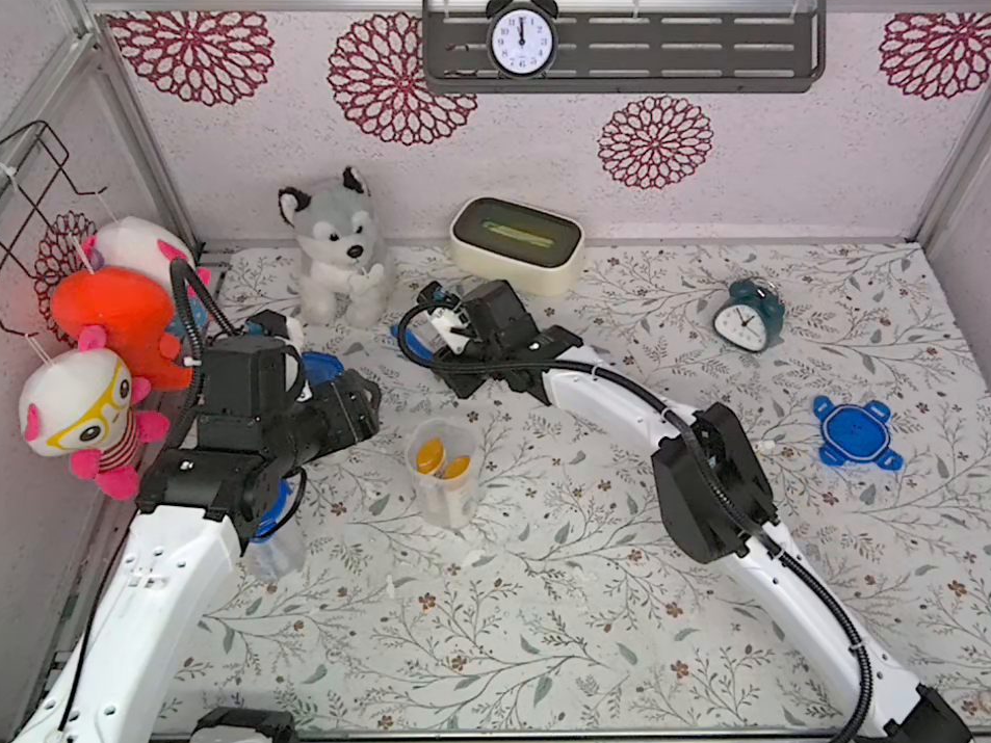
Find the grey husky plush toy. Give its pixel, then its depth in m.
(346, 273), 1.058 m
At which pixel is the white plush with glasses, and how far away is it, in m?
(82, 400), 0.821 m
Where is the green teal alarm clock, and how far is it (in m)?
(751, 316), 1.068 m
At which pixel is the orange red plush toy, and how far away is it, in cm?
(99, 308), 89.8 cm
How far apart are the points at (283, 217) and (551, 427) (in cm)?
44.6
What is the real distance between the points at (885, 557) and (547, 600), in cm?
40.4
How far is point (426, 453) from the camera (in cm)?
87.0
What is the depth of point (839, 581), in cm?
89.9
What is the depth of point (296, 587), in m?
0.890
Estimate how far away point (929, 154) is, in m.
1.161
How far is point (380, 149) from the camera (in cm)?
114.9
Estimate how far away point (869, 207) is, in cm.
124.8
